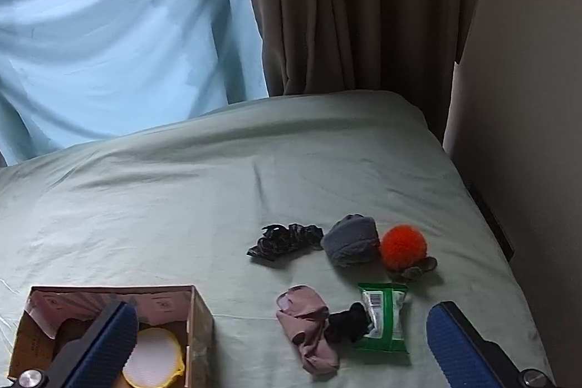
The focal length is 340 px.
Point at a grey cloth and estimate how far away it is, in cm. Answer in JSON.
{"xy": [352, 240], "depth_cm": 48.0}
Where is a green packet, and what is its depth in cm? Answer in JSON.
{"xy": [384, 300], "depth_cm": 44.0}
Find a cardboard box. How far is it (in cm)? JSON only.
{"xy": [58, 315], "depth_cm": 48.5}
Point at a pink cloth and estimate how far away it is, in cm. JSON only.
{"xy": [303, 313], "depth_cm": 45.1}
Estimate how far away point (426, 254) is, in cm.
47.5
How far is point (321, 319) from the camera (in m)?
0.45
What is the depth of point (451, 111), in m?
0.88
